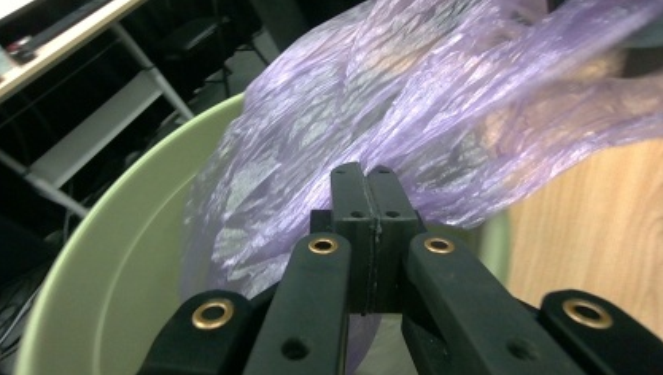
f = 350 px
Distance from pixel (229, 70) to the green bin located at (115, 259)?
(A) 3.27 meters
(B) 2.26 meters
(B) 2.26 meters
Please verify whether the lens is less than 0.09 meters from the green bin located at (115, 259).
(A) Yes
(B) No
(B) No
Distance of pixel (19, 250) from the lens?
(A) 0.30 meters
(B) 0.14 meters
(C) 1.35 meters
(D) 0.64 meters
(C) 1.35 meters
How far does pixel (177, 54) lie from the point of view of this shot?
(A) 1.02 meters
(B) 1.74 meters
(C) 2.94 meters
(B) 1.74 meters
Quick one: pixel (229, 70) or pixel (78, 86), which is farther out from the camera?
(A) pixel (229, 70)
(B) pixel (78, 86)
(A) pixel (229, 70)
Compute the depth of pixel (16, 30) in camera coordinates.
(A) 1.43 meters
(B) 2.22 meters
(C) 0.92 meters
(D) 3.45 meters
(A) 1.43 meters
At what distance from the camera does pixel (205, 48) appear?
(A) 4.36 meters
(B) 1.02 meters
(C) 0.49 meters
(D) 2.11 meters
(D) 2.11 meters
